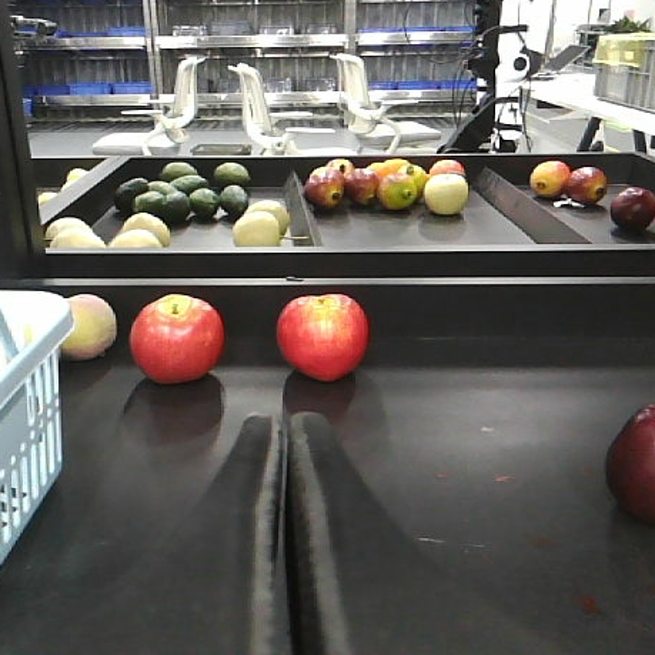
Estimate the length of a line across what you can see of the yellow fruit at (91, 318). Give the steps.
Actual span ≈ 7.3 cm
Edges: (85, 359), (95, 295)
Span in the image = sqrt((95 - 85)^2 + (359 - 295)^2) = 65 px
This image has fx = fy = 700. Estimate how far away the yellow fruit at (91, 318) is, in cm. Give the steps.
Distance = focal length * actual span / span in the image = 700 * 7.3 / 65 = 78.6 cm
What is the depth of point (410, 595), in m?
0.07
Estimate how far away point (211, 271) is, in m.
0.94
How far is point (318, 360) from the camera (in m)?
0.72
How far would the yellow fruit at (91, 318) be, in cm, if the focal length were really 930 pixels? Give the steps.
Distance = focal length * actual span / span in the image = 930 * 7.3 / 65 = 104.4 cm
